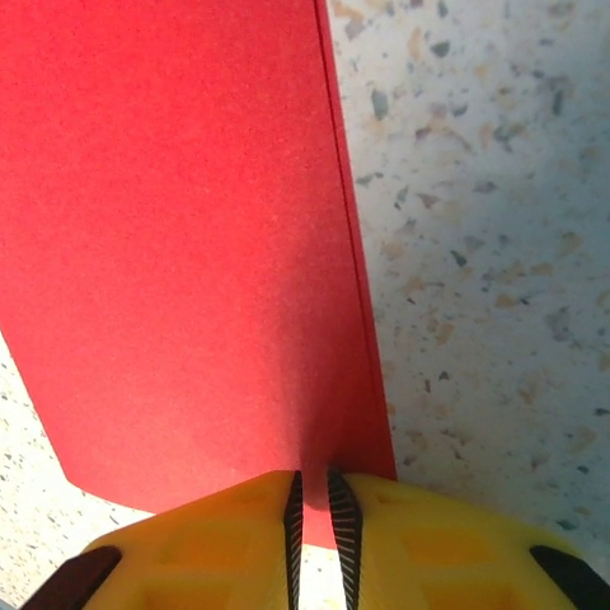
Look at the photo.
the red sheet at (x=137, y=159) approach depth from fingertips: 1.4cm
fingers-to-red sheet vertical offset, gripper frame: Up by 5.9cm
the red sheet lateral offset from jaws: Left by 3.0cm
